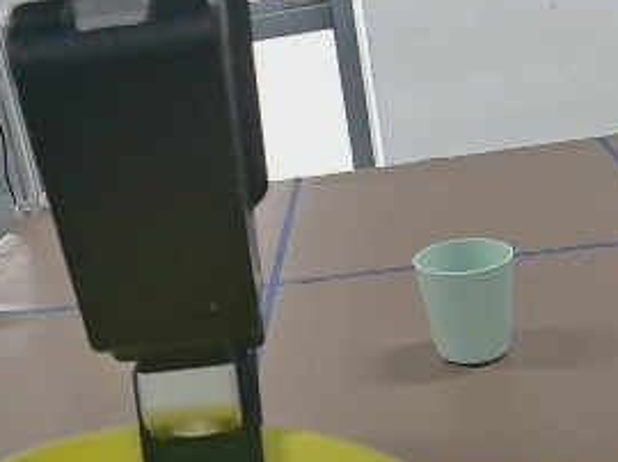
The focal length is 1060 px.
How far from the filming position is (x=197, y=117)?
0.14m

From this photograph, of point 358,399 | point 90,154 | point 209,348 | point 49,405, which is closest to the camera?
point 90,154

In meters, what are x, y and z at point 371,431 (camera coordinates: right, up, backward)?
(0.045, -0.146, -0.781)

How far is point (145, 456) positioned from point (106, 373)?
773 mm

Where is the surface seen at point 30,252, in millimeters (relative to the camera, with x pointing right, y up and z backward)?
(-351, -28, -1318)

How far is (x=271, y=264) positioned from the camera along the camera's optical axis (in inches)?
45.36

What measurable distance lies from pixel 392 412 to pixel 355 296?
9.34 inches

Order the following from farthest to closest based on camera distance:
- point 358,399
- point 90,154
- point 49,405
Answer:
point 49,405 > point 358,399 > point 90,154

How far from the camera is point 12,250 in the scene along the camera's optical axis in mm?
1341

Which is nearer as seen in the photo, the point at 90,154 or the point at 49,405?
the point at 90,154

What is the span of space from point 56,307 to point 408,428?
0.48 metres

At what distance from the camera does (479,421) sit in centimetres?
77.2

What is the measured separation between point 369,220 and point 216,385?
1.07 m

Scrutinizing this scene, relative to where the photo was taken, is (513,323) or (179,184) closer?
(179,184)

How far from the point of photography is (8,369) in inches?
38.42

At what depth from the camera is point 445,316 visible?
0.85 metres

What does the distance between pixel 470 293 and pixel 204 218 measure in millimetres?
707

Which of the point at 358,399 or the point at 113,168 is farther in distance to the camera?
the point at 358,399

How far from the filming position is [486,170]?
1358 millimetres

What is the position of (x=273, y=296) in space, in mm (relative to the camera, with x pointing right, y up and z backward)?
(-36, -65, -1059)

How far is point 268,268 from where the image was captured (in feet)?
3.73

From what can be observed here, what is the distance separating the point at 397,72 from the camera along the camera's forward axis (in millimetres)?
2648

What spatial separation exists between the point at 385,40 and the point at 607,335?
183.1 centimetres
